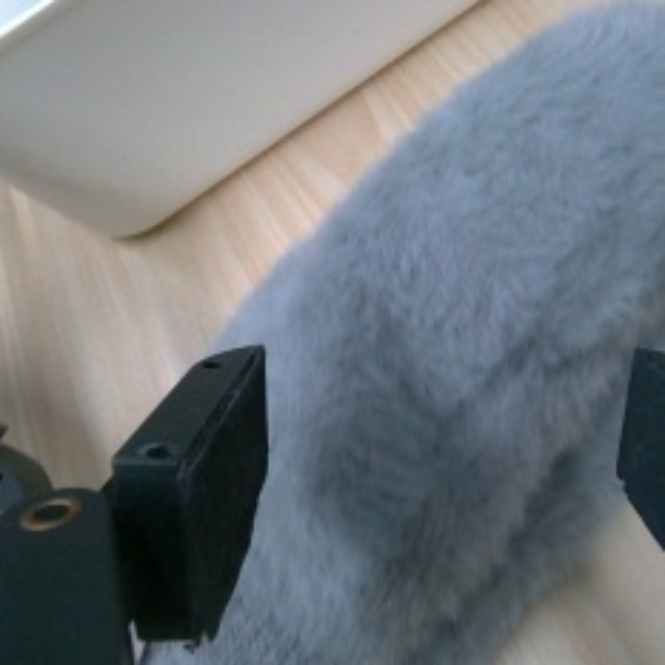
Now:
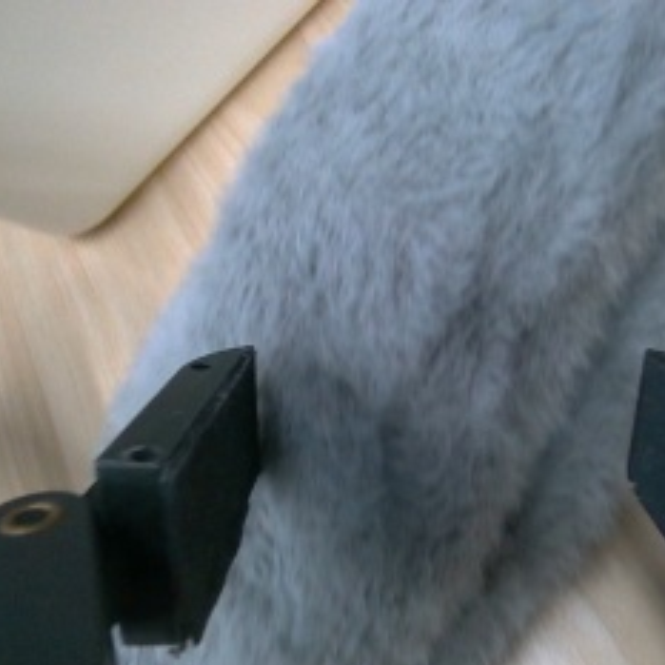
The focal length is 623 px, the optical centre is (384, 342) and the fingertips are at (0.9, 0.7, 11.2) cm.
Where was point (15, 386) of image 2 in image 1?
[36, 368]
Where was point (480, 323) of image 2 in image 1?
[531, 358]
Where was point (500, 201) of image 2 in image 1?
[569, 268]
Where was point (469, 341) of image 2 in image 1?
[518, 370]
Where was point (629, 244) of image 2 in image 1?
[650, 319]
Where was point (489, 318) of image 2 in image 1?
[540, 354]
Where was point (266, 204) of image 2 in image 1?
[378, 224]
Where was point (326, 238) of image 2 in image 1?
[428, 266]
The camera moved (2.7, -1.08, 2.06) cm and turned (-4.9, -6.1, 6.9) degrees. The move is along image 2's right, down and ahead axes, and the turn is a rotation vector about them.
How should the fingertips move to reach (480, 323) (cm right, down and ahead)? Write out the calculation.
Match in image 1: (531, 358)
Lens distortion: small
Corrected for the turn = (531, 358) rotated by (4.9, 6.1, -6.9) degrees = (601, 282)
Shift in x = 601 - 480 = 121 px
Pixels from centre = 601 - 384 = 217 px
Depth = (focal length * move right - pixels from centre * move ahead) / shift = (623 * 2.7 - 217 * 2.06) / 121 = (1682.1 - 447.02) / 121 = 1235.08 / 121 = 10.2 cm
Right of the camera = (x - centre x) * depth / focal length = (480 - 384) * 10.2 / 623 = 1.6 cm
Down from the camera = (y - centre y) * depth / focal length = (323 - 342) * 10.2 / 623 = -0.3 cm
Offset = (right, down, depth) - fingertips = (1.6, -0.3, 10.2) - (0.9, 0.7, 11.2) = (0.7, -1.0, -1.0) cm
Would the fingertips close on that exact spot? maybe
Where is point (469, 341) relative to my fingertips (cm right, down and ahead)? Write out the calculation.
Match in image 1: (518, 370)
Lens distortion: small
Corrected for the turn = (518, 370) rotated by (4.9, 6.1, -6.9) degrees = (589, 296)
Shift in x = 589 - 469 = 120 px
Pixels from centre = 589 - 384 = 205 px
Depth = (focal length * move right - pixels from centre * move ahead) / shift = (623 * 2.7 - 205 * 2.06) / 120 = (1682.1 - 422.3) / 120 = 1259.8 / 120 = 10.5 cm
Right of the camera = (x - centre x) * depth / focal length = (469 - 384) * 10.5 / 623 = 1.4 cm
Down from the camera = (y - centre y) * depth / focal length = (341 - 342) * 10.5 / 623 = 0.0 cm
Offset = (right, down, depth) - fingertips = (1.4, 0.0, 10.5) - (0.9, 0.7, 11.2) = (0.5, -0.7, -0.7) cm
Would the fingertips close on that exact spot? yes
